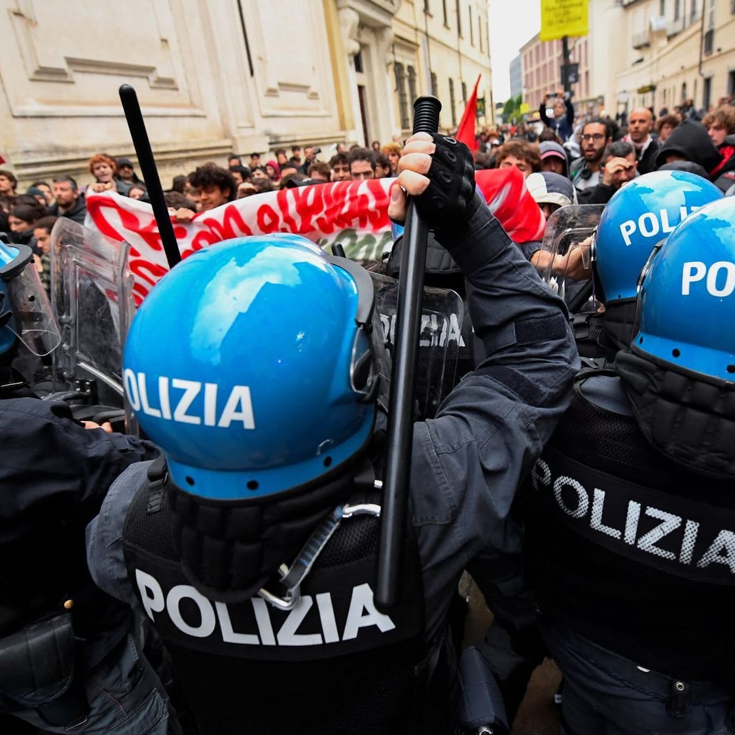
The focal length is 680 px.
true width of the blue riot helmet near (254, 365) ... 26.9 cm
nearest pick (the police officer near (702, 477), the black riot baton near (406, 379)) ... the black riot baton
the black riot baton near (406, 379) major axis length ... 51.5 cm
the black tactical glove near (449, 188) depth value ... 81.3 cm
